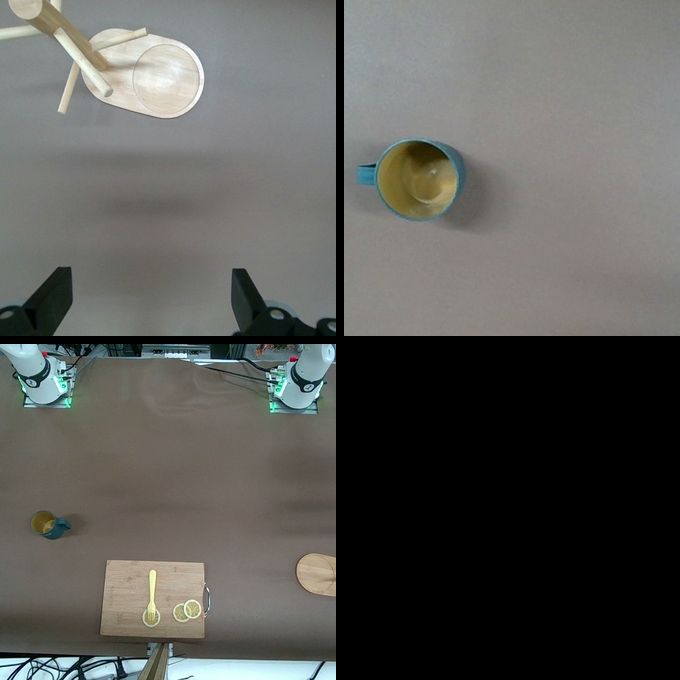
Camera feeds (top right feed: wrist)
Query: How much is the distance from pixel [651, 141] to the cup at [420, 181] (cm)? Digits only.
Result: 27.0
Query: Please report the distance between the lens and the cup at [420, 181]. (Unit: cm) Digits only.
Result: 55.8
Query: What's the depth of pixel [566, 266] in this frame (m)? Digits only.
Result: 0.563
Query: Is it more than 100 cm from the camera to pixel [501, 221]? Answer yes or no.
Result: No.
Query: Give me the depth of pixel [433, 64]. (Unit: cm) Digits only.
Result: 55.5
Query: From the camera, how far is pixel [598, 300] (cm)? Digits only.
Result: 56.4
